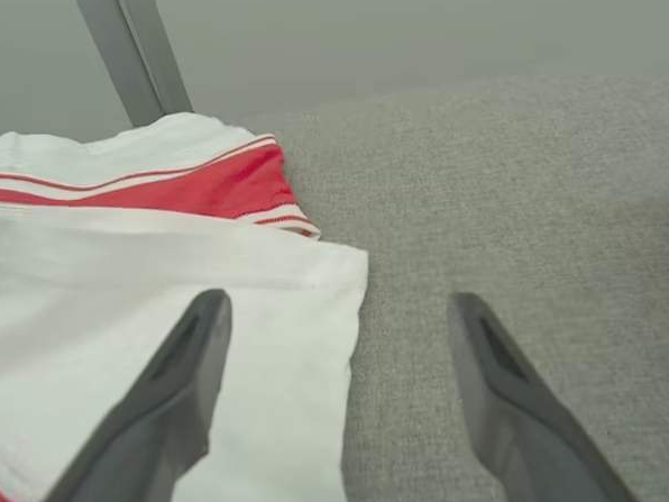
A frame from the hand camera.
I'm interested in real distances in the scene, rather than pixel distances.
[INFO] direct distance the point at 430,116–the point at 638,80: 10.3 centimeters
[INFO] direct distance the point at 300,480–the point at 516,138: 18.1 centimeters
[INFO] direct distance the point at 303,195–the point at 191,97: 43.2 centimeters
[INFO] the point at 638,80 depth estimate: 28.0 centimeters
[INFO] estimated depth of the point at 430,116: 28.7 centimeters
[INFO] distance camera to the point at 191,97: 62.0 centimeters
